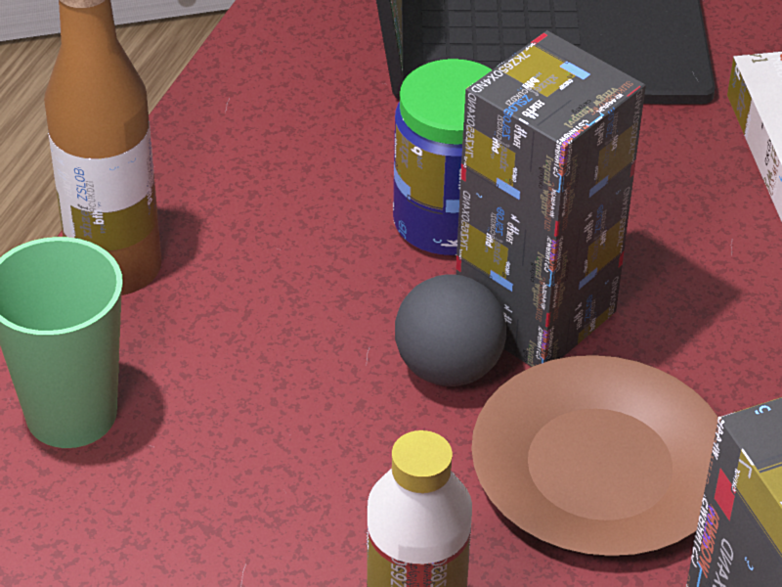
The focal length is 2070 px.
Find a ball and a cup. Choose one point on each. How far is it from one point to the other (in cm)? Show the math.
Ball: pixel (450, 330), depth ≈ 120.2 cm
Cup: pixel (68, 360), depth ≈ 114.6 cm
Gap across the image ≈ 21.3 cm
Depth gap = 120.2 - 114.6 = 5.6 cm
Total distance = √(gap across the image² + depth gap²) = √(21.3² + 5.6²) = 22.0 cm
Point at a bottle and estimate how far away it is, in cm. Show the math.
Position in the image: (418, 519)
Edges: (367, 508), (471, 510)
Size in pixels = √((471 - 367)² + (510 - 508)²) = 104 px
Physical size ≈ 5.3 cm
Distance = focal length · physical size / size in pixels = 2070 · 5.3 / 104 = 105.5 cm
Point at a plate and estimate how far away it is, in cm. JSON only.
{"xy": [596, 454], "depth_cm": 120.8}
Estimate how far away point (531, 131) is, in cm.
113.9
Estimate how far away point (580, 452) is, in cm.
120.9
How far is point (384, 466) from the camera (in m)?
1.204
